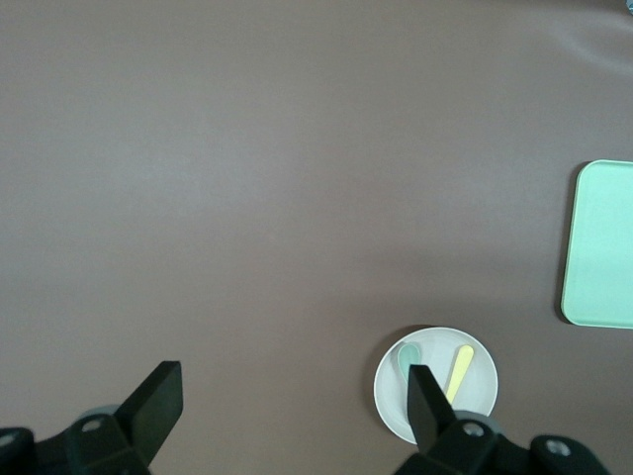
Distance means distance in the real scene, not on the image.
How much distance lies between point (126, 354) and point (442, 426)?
62.1cm

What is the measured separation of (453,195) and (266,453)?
1.704 ft

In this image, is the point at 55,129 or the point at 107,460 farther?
the point at 55,129

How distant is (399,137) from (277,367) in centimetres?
41.4

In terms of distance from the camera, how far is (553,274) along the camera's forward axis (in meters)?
0.618

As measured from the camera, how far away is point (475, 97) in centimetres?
59.3

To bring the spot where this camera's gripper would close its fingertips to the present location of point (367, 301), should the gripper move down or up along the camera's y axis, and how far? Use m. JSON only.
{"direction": "down", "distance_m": 0.033}

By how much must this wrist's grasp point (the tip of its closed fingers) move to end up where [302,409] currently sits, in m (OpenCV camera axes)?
(-0.018, 0.212, 0.462)

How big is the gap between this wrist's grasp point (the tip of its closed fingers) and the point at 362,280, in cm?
45.4

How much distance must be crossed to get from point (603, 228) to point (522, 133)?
20.3cm

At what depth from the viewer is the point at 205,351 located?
0.614m

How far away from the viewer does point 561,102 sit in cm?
59.7

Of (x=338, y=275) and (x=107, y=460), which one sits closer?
(x=107, y=460)

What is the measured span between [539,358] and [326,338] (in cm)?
35.4

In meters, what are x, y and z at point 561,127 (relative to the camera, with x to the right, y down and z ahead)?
(0.381, -0.181, 0.600)

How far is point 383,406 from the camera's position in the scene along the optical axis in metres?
0.614

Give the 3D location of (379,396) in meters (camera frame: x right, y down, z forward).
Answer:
(0.096, 0.248, 0.614)

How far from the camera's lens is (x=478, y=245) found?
61.2 cm

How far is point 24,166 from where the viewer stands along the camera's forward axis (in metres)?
0.584

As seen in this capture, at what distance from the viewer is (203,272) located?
604 mm

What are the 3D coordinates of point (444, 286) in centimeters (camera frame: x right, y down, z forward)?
(20.1, 7.2, 61.6)

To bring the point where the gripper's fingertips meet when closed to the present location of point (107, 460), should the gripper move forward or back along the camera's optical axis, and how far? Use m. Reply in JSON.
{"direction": "back", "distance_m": 0.080}

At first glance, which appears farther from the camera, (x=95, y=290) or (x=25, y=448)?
(x=95, y=290)

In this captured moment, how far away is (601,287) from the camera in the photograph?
24.29 inches

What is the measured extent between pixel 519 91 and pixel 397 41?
20.7cm
